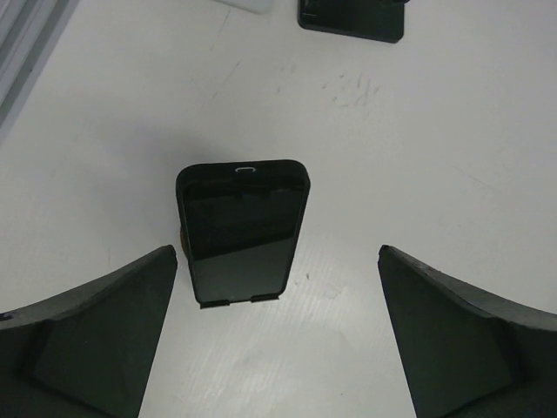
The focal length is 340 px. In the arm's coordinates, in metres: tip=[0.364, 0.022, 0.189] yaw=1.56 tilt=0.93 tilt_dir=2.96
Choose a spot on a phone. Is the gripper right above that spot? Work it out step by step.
Phone: pixel (240, 209)
Spot straight below the gripper: (251, 243)
Offset right in the image ≈ -0.010 m
Offset up in the image ≈ 0.021 m
Image right, in the arm's axes = (cos(yaw), sin(yaw)) = (cos(1.56), sin(1.56)) = (0.011, 1.000)
Image up, in the arm's axes = (-sin(yaw), cos(yaw)) = (-1.000, 0.011)
Move = offset right × image right + offset up × image up = -0.010 × (0.011, 1.000) + 0.021 × (-1.000, 0.011) = (-0.021, -0.010) m
Goal = tip + move = (0.364, 0.022) + (-0.021, -0.010) = (0.343, 0.012) m
Distance to move = √((-0.021)² + (-0.010)²) = 0.023 m
Lined up (within 0.02 m)? 0.023 ≥ 0.02, so no
